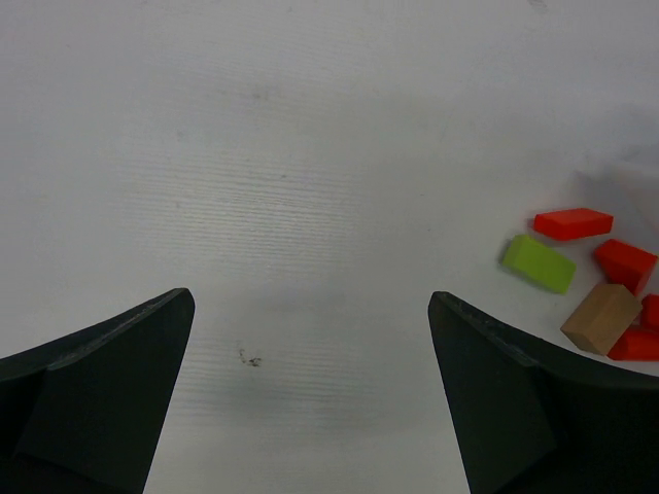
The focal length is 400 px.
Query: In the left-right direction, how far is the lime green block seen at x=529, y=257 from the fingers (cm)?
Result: 15.4 to the right
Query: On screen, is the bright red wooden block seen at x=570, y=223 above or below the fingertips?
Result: above
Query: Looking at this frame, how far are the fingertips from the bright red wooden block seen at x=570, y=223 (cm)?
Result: 22.7
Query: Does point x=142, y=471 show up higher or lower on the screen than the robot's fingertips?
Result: lower
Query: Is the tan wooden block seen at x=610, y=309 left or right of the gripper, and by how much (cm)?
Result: 21.4 to the right
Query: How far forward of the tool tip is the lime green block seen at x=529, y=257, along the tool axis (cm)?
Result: 10.1
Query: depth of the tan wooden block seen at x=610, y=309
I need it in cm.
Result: 29.2
